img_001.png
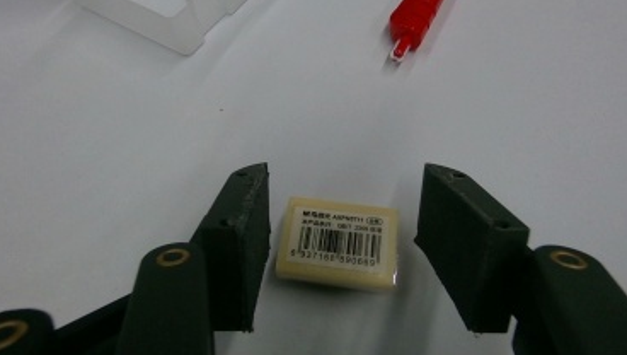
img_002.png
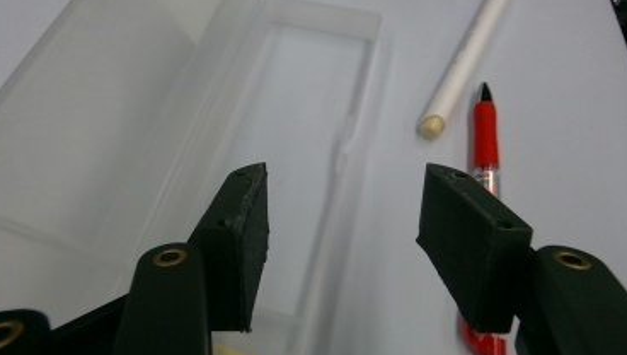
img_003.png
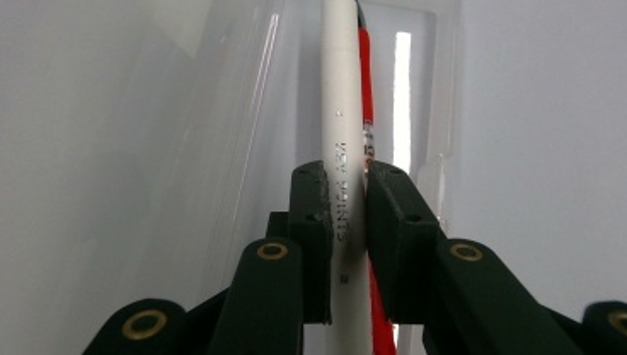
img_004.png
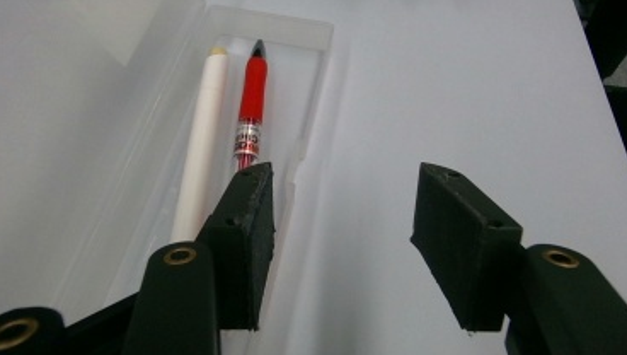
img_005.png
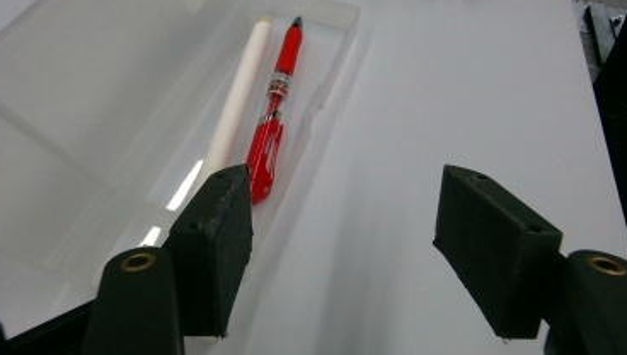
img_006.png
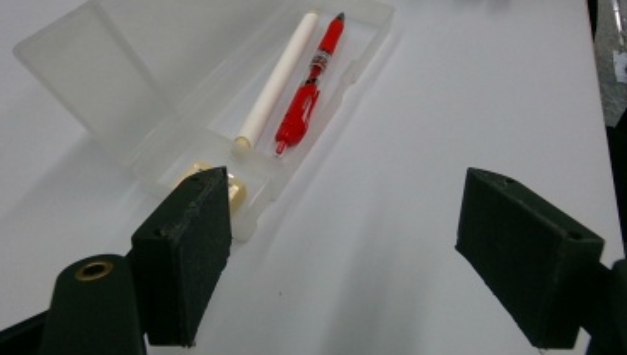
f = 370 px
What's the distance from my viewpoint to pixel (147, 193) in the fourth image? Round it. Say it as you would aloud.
Eighteen centimetres
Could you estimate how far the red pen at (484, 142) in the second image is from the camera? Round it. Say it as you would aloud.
Eighteen centimetres
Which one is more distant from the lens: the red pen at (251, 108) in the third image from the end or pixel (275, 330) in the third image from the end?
The red pen at (251, 108) in the third image from the end
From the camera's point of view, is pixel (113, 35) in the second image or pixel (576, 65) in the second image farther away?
Pixel (576, 65) in the second image
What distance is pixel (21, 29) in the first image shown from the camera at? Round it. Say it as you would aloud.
Seventeen centimetres
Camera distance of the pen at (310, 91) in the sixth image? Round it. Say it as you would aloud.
Twenty-four centimetres
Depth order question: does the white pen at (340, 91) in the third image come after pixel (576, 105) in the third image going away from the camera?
No
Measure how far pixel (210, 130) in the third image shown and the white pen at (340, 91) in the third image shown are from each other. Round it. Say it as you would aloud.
Six centimetres
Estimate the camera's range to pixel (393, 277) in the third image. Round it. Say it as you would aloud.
Seven centimetres
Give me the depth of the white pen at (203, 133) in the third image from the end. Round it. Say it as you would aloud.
Nineteen centimetres
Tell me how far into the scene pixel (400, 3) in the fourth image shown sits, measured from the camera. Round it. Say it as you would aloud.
Twenty-three centimetres
